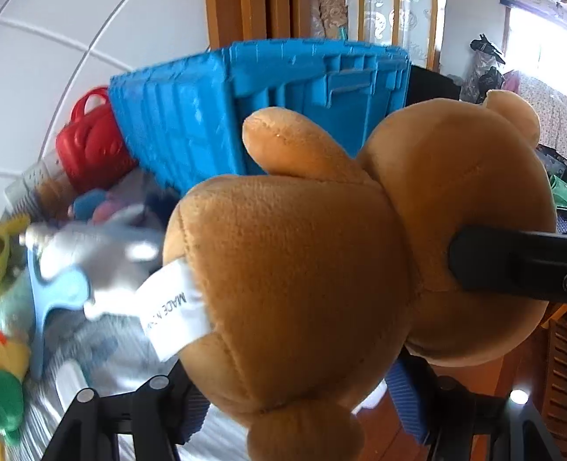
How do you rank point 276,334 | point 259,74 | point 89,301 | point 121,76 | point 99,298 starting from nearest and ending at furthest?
point 276,334
point 259,74
point 89,301
point 99,298
point 121,76

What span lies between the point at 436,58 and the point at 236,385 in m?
1.662

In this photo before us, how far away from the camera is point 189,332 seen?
2.35 inches

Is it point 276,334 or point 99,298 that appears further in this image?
point 99,298

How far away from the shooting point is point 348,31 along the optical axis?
1.188m

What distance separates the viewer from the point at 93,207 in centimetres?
48.6

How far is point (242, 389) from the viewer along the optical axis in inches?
2.26

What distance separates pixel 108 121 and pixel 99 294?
0.526 meters

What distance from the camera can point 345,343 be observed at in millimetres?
63

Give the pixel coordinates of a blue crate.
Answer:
(255, 104)

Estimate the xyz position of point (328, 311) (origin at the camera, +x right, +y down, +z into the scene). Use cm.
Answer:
(1.1, 1.9, 6.2)

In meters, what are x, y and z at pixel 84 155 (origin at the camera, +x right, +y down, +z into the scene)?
(-0.541, -0.218, 0.565)

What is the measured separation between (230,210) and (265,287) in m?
0.021

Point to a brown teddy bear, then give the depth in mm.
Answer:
(301, 305), 61 mm

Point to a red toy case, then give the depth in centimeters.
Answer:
[93, 140], 56.8 centimeters

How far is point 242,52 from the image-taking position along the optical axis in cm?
68.0

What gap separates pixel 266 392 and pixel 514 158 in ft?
0.330

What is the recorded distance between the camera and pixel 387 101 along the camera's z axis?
455 millimetres

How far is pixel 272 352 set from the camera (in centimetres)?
5.9

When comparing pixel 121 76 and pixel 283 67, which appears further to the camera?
pixel 121 76
